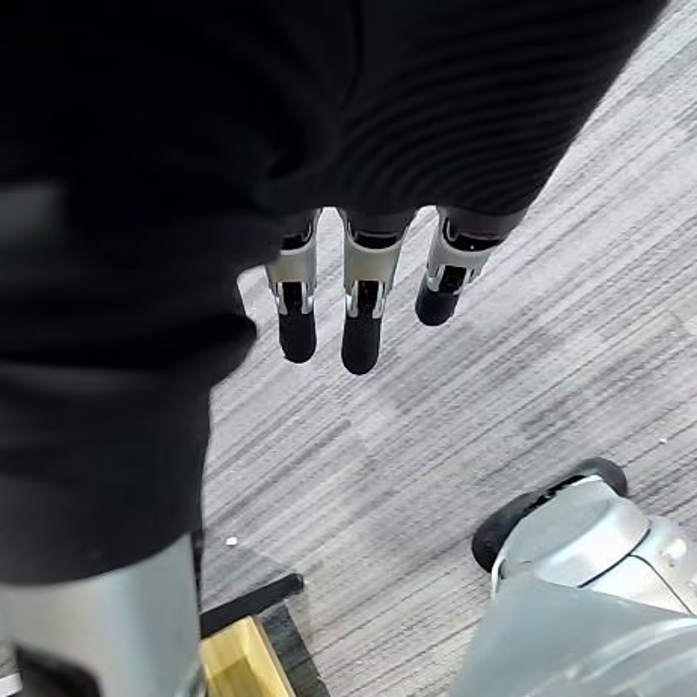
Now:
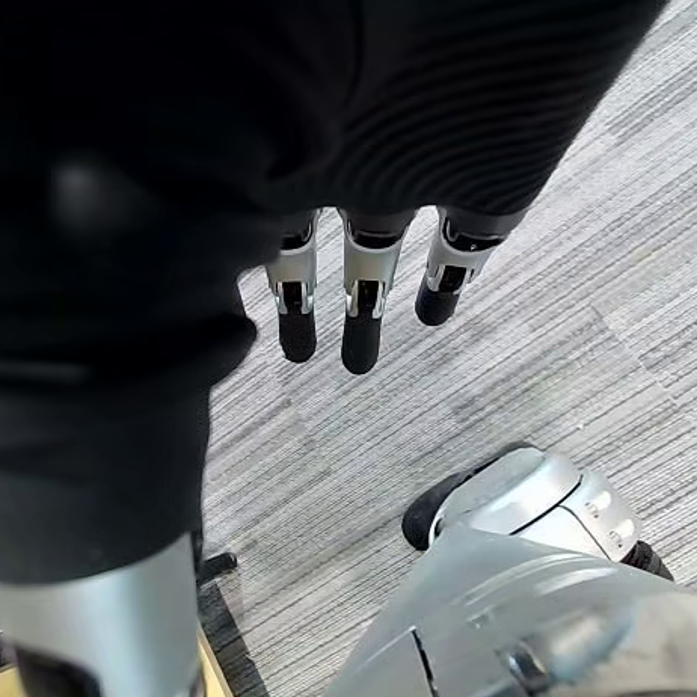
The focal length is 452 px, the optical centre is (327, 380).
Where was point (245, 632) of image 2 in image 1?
[314, 654]
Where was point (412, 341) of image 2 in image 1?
[473, 357]
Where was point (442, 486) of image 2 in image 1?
[513, 506]
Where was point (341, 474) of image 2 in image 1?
[405, 494]
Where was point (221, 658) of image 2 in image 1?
[292, 679]
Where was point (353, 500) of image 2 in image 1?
[419, 521]
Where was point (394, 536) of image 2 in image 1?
[463, 558]
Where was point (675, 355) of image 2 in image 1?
out of view
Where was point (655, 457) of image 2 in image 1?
out of view
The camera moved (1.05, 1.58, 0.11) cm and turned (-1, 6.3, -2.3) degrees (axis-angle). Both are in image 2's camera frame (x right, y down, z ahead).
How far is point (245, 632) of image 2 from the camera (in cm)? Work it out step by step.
In image 1: (314, 654)
Lens distortion: small
Without the rotation = (314, 654) rotated by (1, -6.3, 2.3) degrees = (253, 644)
Parallax in y = 644 - 632 = 12 px
Pixels from centre = 644 - 380 = 264 px
Depth = (focal length * move down - pixels from centre * move ahead) / parallax = (452 * 1.58 - 264 * 0.11) / 12 = (714.16 - 29.04) / 12 = 685.12 / 12 = 57.1 cm
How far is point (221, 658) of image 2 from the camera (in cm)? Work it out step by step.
In image 1: (292, 679)
Lens distortion: small
Without the rotation = (292, 679) rotated by (1, -6.3, 2.3) degrees = (230, 670)
Parallax in y = 670 - 658 = 12 px
Pixels from centre = 670 - 380 = 290 px
Depth = (focal length * move down - pixels from centre * move ahead) / parallax = (452 * 1.58 - 290 * 0.11) / 12 = (714.16 - 31.9) / 12 = 682.26 / 12 = 56.9 cm
